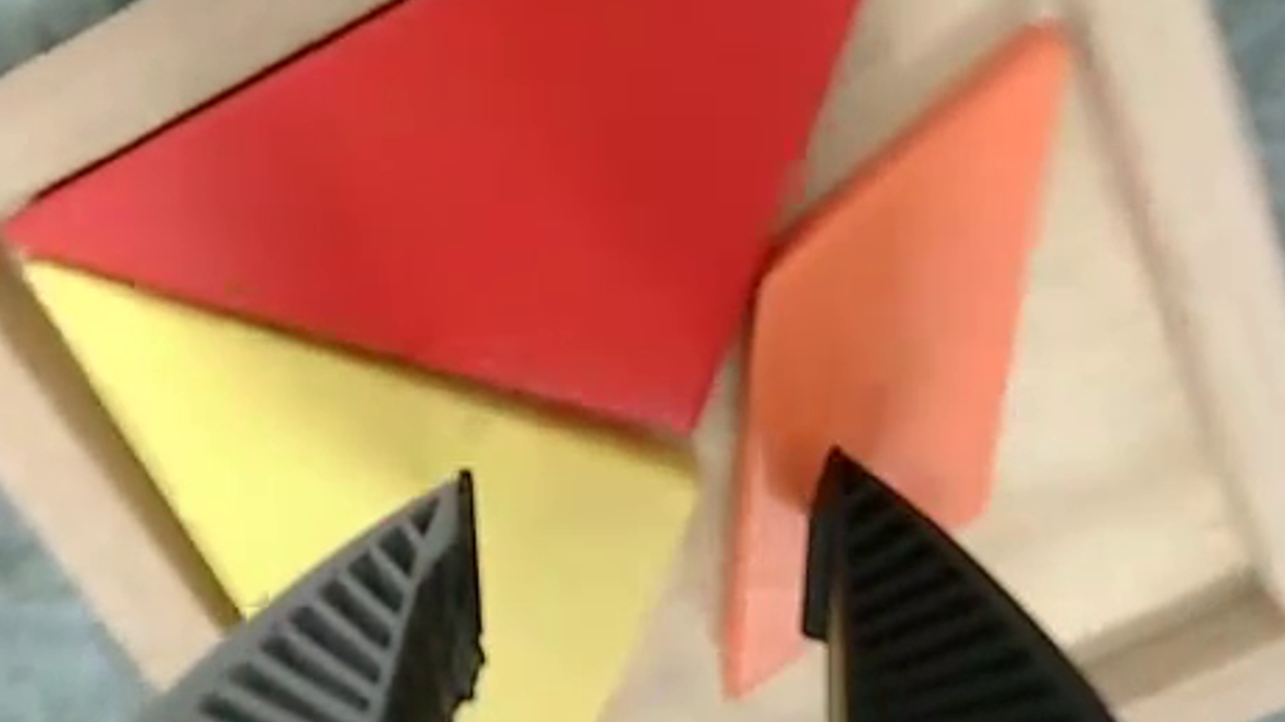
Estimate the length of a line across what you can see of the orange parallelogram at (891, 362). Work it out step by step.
True size ~ 2.8 cm
Edges: (748, 336), (1007, 383)
Apparent size = sqrt((1007 - 748)**2 + (383 - 336)**2) = 263 px
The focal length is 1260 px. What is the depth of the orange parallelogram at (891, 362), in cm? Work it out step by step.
Depth = focal length * true size / apparent size = 1260 * 2.8 / 263 = 13.4 cm
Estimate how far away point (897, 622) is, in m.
0.10
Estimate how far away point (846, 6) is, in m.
0.11
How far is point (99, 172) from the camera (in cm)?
11.6
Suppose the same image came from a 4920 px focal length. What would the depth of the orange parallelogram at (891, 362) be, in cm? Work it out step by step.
Depth = focal length * true size / apparent size = 4920 * 2.8 / 263 = 52.4 cm
